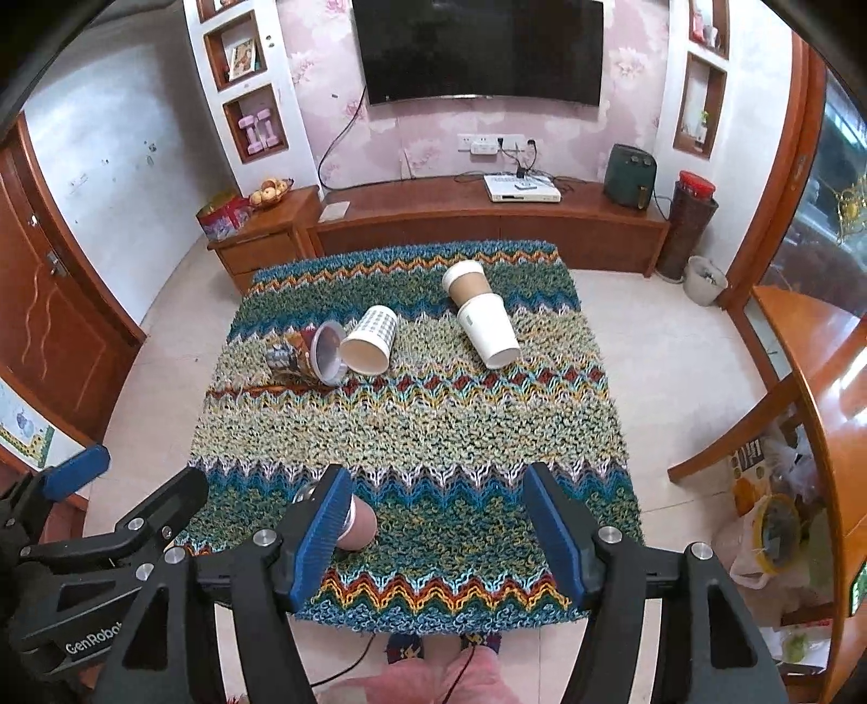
Does the width of the white cup near 483,316 exceed 40 mm?
a) Yes
b) No
a
The printed cup near 366,350 less wide than 20 mm?
a) Yes
b) No
b
The printed cup near 366,350 — how long is it?
a) 100 mm
b) 219 mm
c) 46 mm
d) 478 mm
a
Depth of the colourful zigzag knitted cloth from the viewer?
a) 1065 mm
b) 412 mm
c) 663 mm
d) 1712 mm
b
